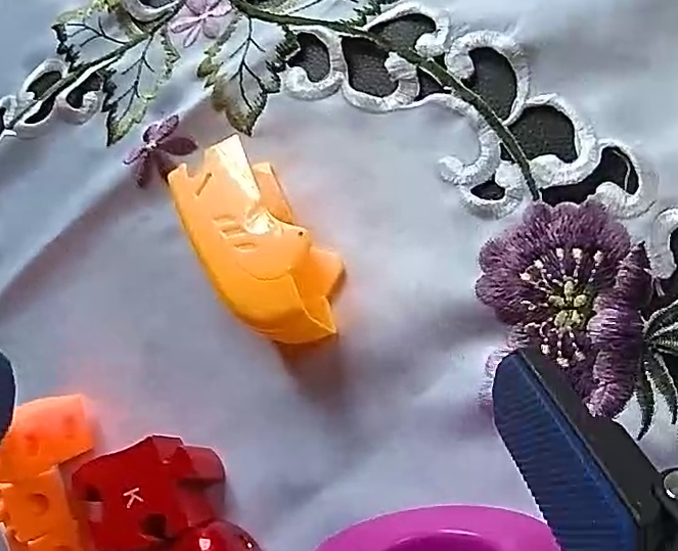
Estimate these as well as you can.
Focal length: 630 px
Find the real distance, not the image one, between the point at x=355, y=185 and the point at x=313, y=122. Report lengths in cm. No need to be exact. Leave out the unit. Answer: 3
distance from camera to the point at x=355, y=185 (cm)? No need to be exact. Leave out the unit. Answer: 19
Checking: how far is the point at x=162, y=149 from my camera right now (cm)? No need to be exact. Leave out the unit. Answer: 22
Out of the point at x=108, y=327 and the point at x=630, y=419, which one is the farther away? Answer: point at x=108, y=327
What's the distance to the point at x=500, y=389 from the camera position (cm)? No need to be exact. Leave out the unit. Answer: 12
